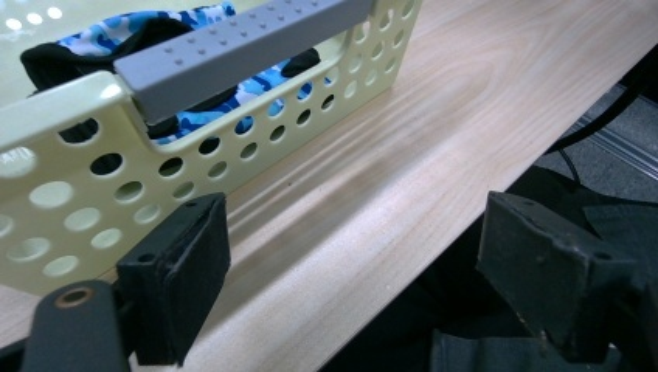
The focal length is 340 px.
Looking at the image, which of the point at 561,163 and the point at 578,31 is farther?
the point at 561,163

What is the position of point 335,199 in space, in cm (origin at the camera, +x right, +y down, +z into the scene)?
(0.3, 0.6, 15.6)

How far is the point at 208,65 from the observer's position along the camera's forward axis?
0.264 ft

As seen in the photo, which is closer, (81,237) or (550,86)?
(81,237)

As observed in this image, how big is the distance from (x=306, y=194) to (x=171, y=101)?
0.08m

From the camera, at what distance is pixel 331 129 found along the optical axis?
17.9 centimetres

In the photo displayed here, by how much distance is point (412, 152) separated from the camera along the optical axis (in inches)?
6.86

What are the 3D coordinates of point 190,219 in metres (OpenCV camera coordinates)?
(-0.032, 0.008, 0.078)

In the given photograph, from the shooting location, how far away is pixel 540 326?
75mm

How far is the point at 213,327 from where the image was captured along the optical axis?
0.12 meters

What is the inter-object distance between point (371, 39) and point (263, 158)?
7.1cm

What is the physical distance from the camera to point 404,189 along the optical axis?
16.1 cm

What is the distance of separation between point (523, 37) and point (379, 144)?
0.516 ft

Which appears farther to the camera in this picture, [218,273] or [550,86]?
[550,86]

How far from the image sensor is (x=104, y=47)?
14.3 centimetres

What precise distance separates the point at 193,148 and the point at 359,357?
0.568 feet

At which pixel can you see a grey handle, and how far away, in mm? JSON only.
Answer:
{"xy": [233, 47], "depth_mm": 82}

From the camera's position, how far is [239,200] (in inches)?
5.95
